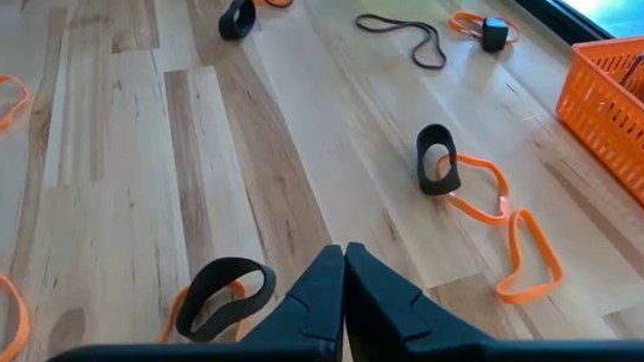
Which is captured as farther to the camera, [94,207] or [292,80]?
[292,80]

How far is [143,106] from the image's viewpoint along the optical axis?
31.1 centimetres

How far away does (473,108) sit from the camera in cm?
33.7

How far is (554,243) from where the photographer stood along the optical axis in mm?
254

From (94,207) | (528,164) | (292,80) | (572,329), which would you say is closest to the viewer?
(572,329)

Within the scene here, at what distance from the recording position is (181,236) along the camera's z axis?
9.34 inches

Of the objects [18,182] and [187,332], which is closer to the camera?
[187,332]

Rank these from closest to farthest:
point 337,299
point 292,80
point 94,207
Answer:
point 337,299, point 94,207, point 292,80

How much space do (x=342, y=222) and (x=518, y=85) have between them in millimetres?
231

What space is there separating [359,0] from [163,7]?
21.4 centimetres

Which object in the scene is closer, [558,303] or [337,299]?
[337,299]

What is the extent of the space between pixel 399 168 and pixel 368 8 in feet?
0.768

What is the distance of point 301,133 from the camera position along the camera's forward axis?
303 mm

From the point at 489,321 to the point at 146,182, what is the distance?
0.232 meters

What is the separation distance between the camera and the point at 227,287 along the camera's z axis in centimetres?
21.5

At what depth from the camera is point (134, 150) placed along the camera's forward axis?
27.9 cm

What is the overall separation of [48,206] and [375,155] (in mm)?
226

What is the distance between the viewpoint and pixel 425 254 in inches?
9.53

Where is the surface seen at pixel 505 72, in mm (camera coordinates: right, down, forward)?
(173, -102, 374)

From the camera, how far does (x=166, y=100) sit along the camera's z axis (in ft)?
1.041

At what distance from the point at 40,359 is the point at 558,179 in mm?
346

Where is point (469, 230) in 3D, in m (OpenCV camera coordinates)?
(0.097, 0.033, 0.256)

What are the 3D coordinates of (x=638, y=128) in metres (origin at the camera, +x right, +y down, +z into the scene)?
(0.213, -0.035, 0.267)
